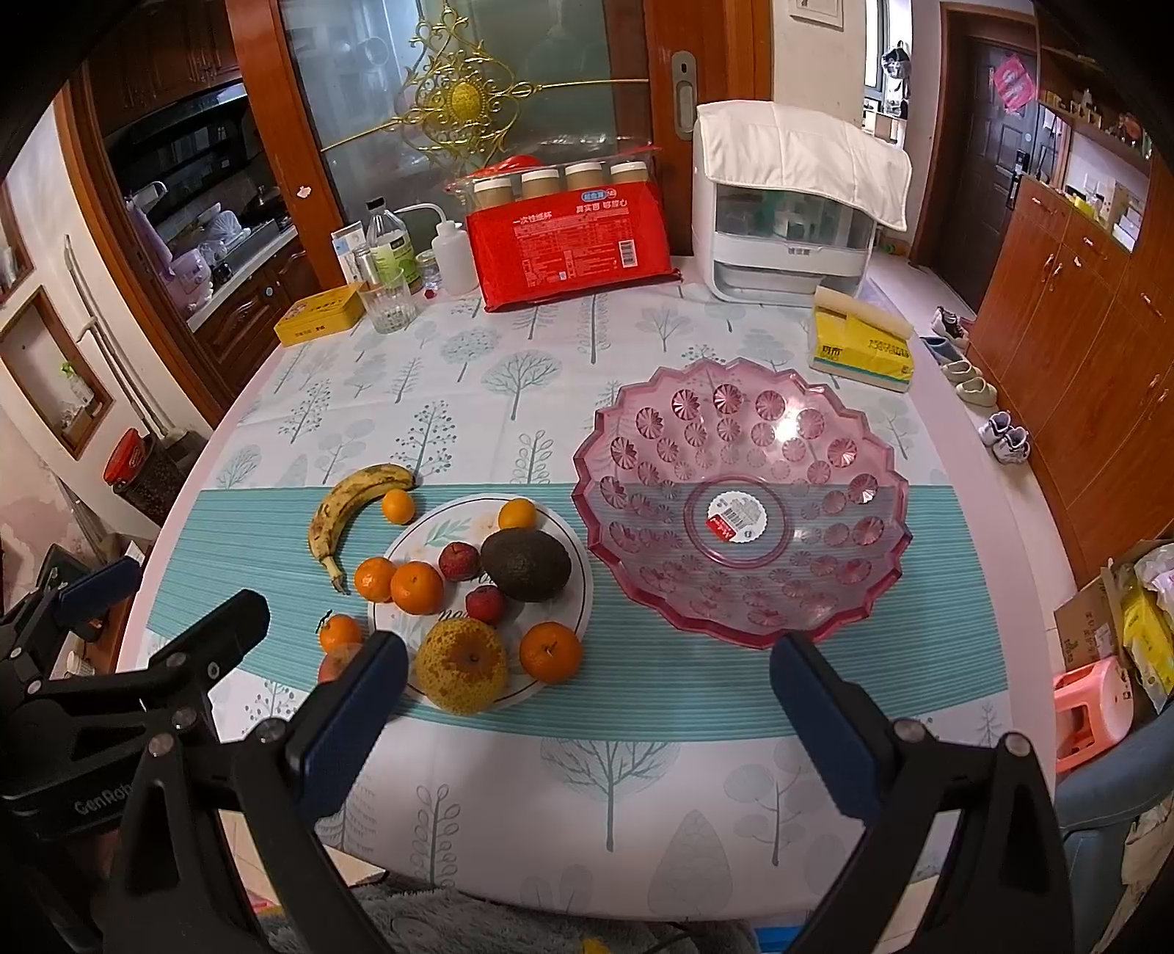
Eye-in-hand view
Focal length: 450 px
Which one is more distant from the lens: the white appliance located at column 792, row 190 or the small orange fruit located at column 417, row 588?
The white appliance is deeper.
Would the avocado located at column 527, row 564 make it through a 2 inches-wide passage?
Nope.
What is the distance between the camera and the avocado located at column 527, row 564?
32.3 centimeters.
